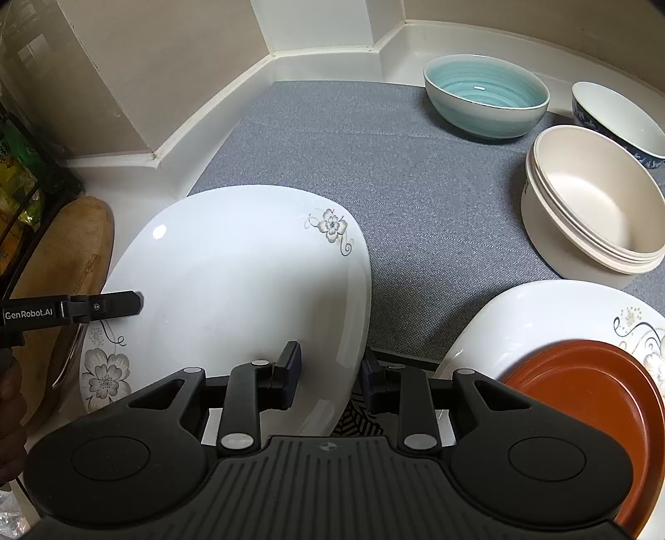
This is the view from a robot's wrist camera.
Work out whether the white floral plate at pixel 233,290 or point 290,38 is the more distant one.
Point 290,38.

I want to know how far the grey mat at pixel 415,178 is from the camera. Use inches.
Approximately 9.0 inches.

How far away from the viewer does point 83,387 sit in inches?
Approximately 5.8 inches.

Is the distance from the camera to point 238,423 greater than the distance to point 153,332? (yes/no)
No.

How far does point 409,88 lie from the point of view of this shot in inches?
Approximately 11.7 inches.

What depth would a depth sensor at the camera report for point 552,188 in inches?
Approximately 5.6 inches.

What distance is point 407,337 from the camera at in inches?
Approximately 6.8 inches.

